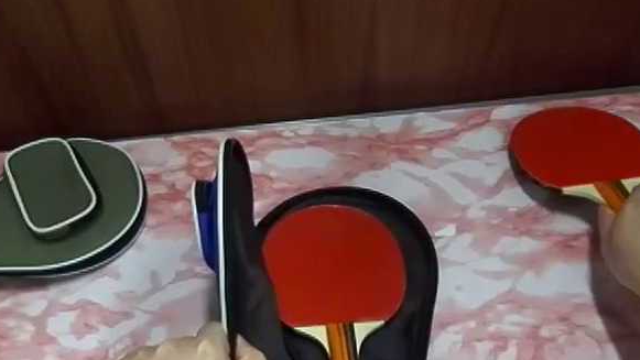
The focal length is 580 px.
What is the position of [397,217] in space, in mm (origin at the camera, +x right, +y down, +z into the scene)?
(85, 42, 646)

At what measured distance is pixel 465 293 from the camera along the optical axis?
0.594 meters

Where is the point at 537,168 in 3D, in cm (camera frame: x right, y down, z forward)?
(24.2, -1.2, 66.4)

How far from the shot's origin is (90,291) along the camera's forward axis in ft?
1.972

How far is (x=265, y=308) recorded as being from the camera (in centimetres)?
49.8

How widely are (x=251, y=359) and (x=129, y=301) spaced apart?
221 mm

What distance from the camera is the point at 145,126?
0.775 meters

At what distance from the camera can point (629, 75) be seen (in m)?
0.821

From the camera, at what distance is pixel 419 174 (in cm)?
70.4

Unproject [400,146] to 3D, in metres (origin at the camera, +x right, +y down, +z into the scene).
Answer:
(0.100, -0.041, 0.740)

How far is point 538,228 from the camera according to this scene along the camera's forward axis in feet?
2.130

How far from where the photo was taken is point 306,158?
0.727m

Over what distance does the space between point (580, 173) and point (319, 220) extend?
0.289 meters

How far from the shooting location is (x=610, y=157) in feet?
2.170
